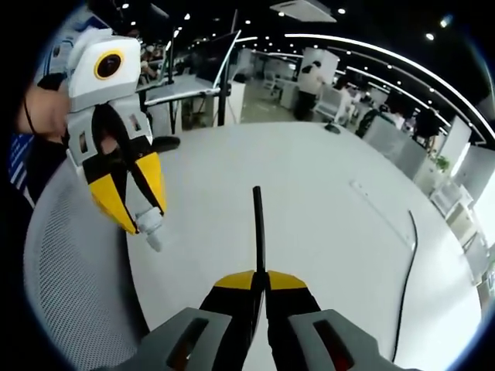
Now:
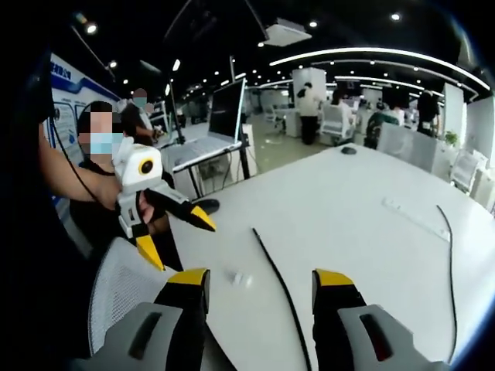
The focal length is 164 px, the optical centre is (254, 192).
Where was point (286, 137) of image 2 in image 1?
[279, 107]
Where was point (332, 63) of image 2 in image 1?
[348, 53]
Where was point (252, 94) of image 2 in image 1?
[258, 59]
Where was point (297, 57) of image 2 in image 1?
[314, 36]
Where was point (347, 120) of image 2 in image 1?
[344, 108]
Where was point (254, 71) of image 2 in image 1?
[267, 37]
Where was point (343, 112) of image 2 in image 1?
[343, 98]
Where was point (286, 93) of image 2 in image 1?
[293, 67]
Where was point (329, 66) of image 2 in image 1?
[345, 55]
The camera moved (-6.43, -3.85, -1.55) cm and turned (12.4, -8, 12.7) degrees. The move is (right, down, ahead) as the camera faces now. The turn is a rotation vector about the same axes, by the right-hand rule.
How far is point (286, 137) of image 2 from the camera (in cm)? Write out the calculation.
Match in image 1: (279, 107)
Lens distortion: too large to triangulate
Estimated depth ~ 411.3 cm
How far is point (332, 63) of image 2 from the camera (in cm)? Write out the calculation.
Match in image 1: (348, 53)
Lens distortion: too large to triangulate
Estimated depth ~ 364.8 cm
